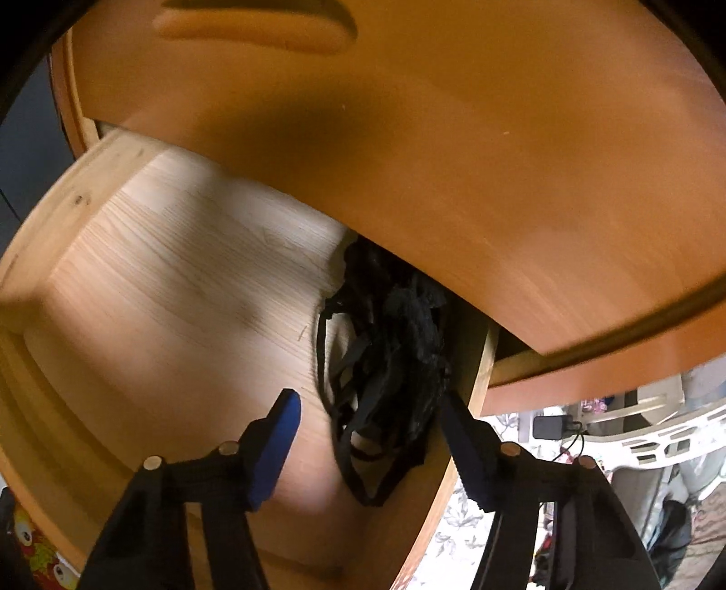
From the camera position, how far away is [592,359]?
0.096 metres

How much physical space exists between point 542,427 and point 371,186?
47.8cm

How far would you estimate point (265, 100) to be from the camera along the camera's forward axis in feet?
0.220

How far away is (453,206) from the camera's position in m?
0.080

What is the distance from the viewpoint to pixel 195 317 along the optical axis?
171 mm

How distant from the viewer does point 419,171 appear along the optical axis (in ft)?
0.246

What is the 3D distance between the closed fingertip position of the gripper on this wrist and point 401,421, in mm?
48

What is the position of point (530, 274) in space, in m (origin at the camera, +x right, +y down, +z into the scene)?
(0.059, -0.016, 0.088)

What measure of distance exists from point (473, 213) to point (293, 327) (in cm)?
15.0

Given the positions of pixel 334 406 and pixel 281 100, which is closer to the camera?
pixel 281 100

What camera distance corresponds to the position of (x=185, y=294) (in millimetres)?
173

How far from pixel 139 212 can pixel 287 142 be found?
0.205 m

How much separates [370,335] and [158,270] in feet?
0.564

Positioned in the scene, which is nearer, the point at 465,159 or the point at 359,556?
the point at 465,159

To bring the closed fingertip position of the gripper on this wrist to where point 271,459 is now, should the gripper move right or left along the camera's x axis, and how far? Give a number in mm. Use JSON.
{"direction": "left", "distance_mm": 32}

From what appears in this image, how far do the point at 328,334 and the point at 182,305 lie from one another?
0.112 metres

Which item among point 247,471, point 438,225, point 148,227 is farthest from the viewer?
point 148,227

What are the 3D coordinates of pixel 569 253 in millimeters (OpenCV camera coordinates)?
(66, -22, 72)

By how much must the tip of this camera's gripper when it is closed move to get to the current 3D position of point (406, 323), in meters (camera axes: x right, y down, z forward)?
(0.021, -0.034, 0.028)

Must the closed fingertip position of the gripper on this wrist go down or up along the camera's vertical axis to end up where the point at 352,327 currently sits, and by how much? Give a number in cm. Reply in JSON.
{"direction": "up", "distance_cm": 3.1}

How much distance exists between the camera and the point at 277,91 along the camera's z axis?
6.3 centimetres

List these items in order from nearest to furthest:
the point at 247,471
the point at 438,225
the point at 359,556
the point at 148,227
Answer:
the point at 247,471 → the point at 438,225 → the point at 359,556 → the point at 148,227

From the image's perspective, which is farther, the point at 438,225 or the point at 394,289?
the point at 394,289

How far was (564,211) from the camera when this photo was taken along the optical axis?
2.44 inches

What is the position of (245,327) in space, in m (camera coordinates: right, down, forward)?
(-0.086, 0.006, 0.183)

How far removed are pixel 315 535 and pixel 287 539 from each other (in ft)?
0.066

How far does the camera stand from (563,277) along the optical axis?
0.265 feet
